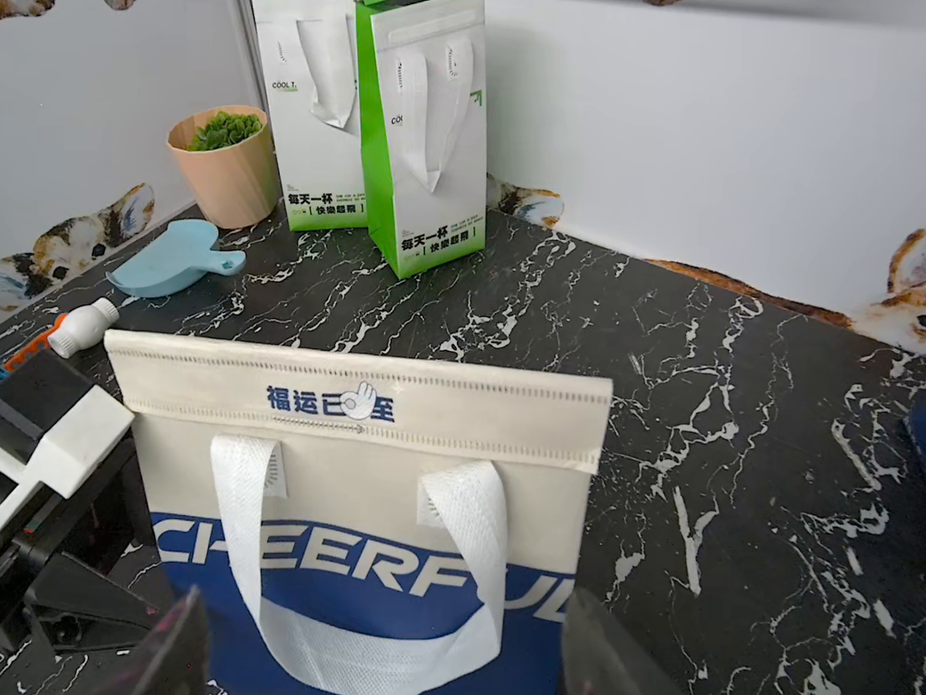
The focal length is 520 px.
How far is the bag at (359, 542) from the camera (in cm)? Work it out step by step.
True span ≈ 18.4 cm
Edges: (153, 520), (575, 566)
Apparent span = √((575 - 153)² + (566 - 520)²) = 424 px
Depth = focal length × true span / apparent span = 520 × 18.4 / 424 = 22.6 cm
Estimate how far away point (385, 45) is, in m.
0.47
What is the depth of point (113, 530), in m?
0.26
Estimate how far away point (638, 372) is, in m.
0.50
